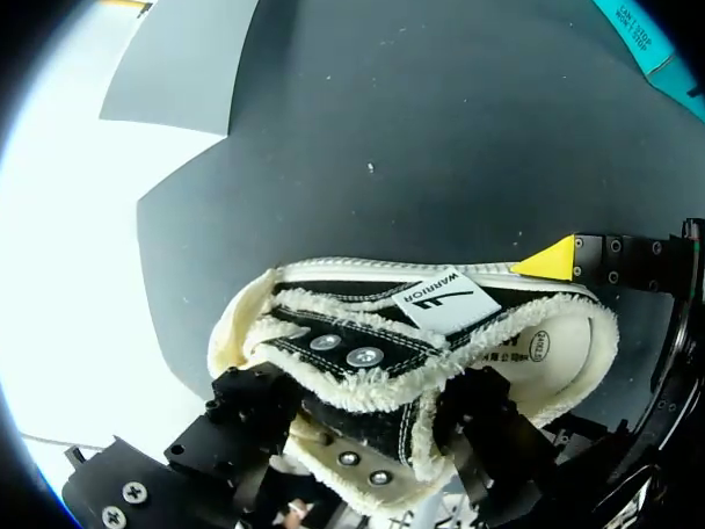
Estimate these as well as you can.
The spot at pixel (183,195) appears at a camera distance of 25.0cm.
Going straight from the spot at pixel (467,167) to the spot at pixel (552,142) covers 6.1cm.
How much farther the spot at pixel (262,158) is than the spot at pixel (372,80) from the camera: 5.0cm.
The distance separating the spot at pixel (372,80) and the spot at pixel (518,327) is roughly 17.0cm.
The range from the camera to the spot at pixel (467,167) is 12.2cm.
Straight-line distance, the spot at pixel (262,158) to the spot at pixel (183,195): 15.5cm.
